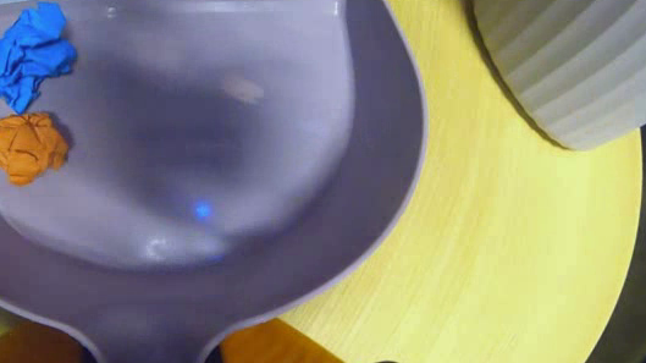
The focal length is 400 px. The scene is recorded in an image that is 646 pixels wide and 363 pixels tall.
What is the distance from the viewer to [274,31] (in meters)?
0.162

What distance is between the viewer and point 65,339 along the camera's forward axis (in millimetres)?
92

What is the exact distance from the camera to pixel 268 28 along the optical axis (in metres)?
0.161

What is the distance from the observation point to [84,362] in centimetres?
8.3

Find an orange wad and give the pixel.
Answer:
(20, 146)

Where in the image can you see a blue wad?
(26, 54)

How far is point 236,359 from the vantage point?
99 mm

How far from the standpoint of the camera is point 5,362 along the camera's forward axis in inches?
2.75
